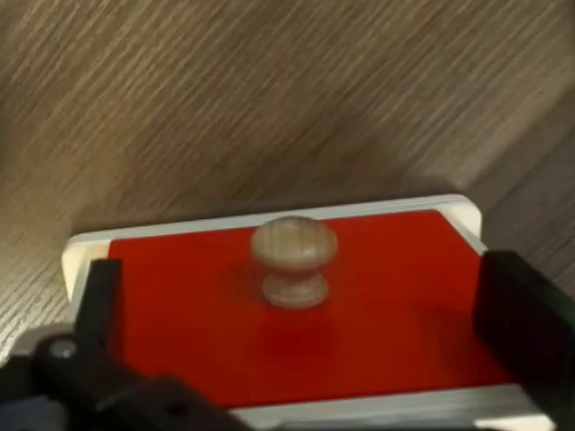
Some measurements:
true width of the round wooden knob = 0.019 metres
object length the round wooden knob = 0.026 metres
camera-to-round wooden knob distance = 0.180 metres
